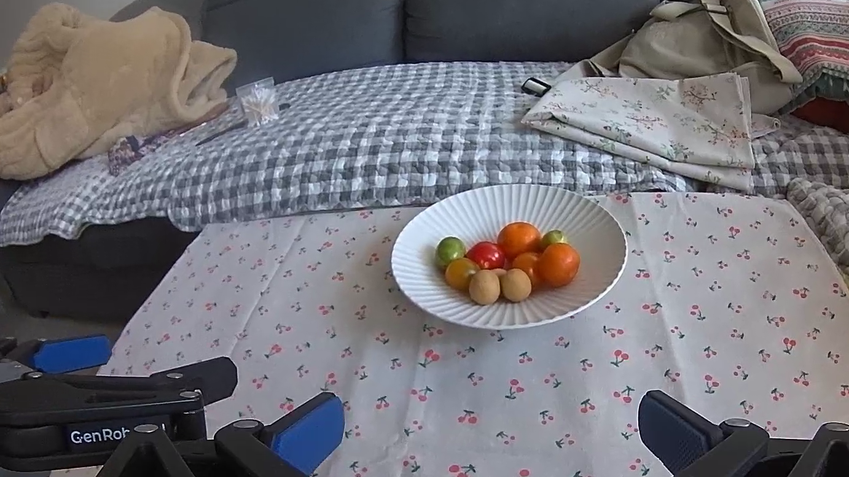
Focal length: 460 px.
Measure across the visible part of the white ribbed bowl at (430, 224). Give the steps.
Real span ≈ 21.3 cm
Opposite edges: (391, 266), (627, 247)
Apparent span = √((627 − 391)² + (266 − 247)²) = 237 px
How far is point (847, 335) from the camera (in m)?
0.32
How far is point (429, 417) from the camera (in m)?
0.33
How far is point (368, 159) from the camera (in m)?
0.57
